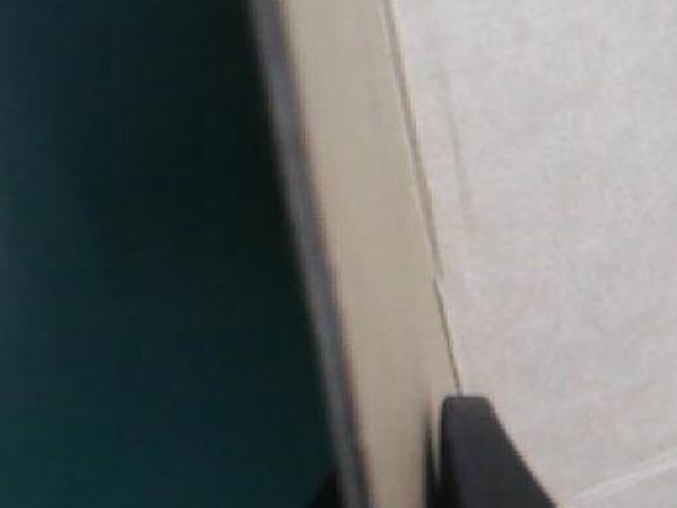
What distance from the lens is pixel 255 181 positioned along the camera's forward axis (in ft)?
0.58

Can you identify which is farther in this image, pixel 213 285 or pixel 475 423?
pixel 213 285

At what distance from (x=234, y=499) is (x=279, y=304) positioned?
1.72 inches

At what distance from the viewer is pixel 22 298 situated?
0.597 feet

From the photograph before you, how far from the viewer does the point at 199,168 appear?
0.18 m

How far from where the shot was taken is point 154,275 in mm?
183

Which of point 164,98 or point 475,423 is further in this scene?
point 164,98

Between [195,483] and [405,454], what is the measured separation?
0.11 meters

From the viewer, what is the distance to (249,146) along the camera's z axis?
0.18m

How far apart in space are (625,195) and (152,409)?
10.3cm

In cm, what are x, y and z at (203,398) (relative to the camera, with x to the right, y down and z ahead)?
(-2.6, 2.8, 19.2)

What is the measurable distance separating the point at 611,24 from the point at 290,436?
10.3 centimetres

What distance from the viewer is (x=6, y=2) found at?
16.4 cm

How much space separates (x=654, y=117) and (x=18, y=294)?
0.13 m

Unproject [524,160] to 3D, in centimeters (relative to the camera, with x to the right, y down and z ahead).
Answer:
(3.6, -1.8, 18.5)

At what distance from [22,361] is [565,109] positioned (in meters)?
0.11

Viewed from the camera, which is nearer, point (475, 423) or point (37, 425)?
point (475, 423)

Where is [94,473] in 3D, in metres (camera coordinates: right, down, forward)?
(-0.047, 0.043, 0.196)

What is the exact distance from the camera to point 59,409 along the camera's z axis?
0.624ft

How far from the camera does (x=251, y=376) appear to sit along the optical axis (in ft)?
0.63

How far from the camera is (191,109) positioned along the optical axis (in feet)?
0.57
